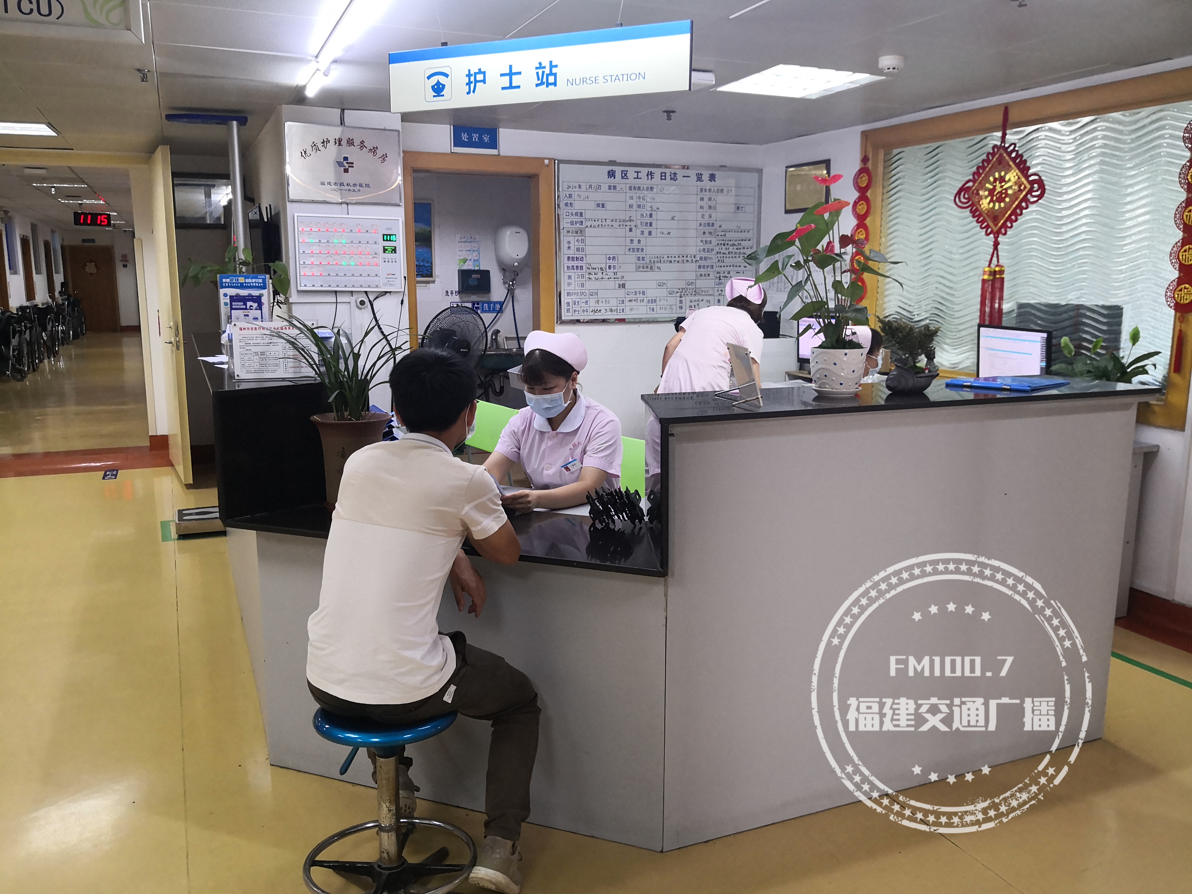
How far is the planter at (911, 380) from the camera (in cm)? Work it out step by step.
Edge pixels: (886, 377), (931, 383)
Physical size: about 12.9 cm
Apparent size = sqrt((931 - 886)^2 + (383 - 377)^2) = 45 px
Focal length: about 930 px
Depth = focal length * physical size / apparent size = 930 * 12.9 / 45 = 266.6 cm
